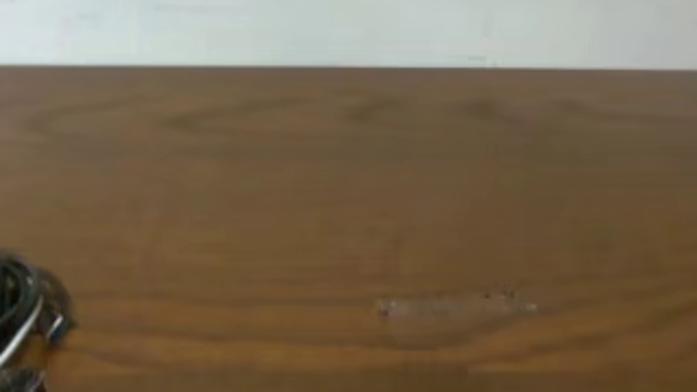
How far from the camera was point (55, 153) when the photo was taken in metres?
0.497

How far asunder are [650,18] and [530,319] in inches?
14.17

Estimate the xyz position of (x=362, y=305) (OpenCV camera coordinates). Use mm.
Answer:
(8, 56, 364)

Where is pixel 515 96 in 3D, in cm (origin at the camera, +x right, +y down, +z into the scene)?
(13.6, -8.1, 56.7)

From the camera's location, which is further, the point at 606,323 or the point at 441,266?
the point at 441,266

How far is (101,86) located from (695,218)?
45.7 centimetres

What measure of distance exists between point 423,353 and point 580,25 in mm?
376

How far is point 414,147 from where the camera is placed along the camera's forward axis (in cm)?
49.9

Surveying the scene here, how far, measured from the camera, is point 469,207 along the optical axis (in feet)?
1.427

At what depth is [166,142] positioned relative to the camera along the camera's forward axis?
1.667ft

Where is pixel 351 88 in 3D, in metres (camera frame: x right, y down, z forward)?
(0.004, -0.089, 0.581)

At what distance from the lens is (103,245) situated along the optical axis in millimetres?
408

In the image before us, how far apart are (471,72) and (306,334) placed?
33.7cm

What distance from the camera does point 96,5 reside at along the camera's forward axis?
0.595m

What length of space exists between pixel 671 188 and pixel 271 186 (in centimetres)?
26.2

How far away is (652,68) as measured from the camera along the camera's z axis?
612mm

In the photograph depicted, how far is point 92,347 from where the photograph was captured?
1.124ft

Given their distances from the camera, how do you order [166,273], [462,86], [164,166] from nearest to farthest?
[166,273], [164,166], [462,86]

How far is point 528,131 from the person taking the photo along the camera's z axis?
517 millimetres

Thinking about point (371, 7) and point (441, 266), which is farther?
point (371, 7)

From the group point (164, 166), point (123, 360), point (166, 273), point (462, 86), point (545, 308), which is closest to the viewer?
point (123, 360)

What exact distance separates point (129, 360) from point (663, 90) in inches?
18.51

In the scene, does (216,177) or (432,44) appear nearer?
(216,177)
